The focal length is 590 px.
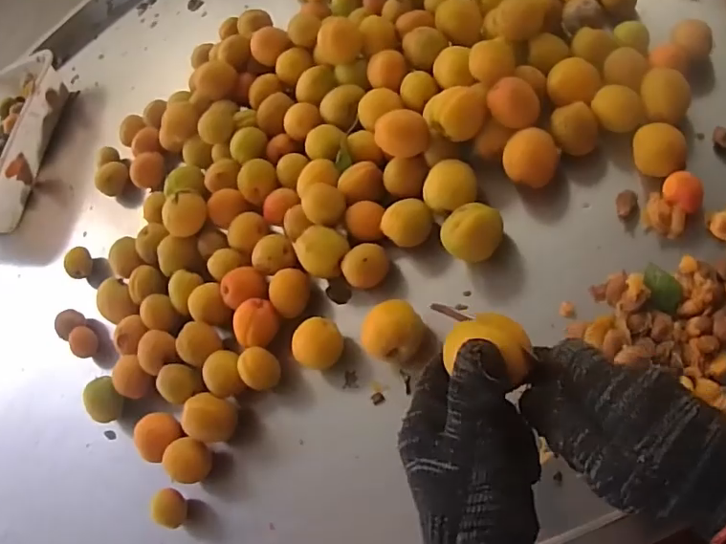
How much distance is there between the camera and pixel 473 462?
0.876 feet

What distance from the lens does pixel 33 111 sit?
2.528ft

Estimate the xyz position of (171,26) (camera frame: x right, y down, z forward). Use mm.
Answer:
(-290, -361, 788)

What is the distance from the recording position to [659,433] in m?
0.239

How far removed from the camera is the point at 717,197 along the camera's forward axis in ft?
1.332

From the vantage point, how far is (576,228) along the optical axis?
46.5 centimetres

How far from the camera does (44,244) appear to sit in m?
0.771

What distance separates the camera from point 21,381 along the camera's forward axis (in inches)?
26.79

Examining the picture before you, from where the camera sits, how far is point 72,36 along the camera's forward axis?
90.6cm

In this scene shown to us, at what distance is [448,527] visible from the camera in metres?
0.266
